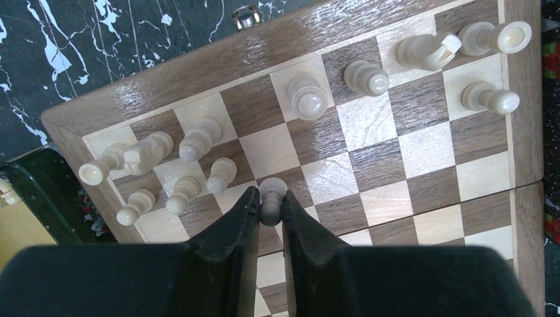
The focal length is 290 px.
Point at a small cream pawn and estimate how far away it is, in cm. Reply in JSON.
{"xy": [139, 206], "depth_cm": 18.1}
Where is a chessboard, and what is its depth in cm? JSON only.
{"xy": [411, 170], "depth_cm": 17.9}
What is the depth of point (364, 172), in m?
0.181
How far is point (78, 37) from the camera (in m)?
0.181
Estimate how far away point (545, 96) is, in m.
0.160
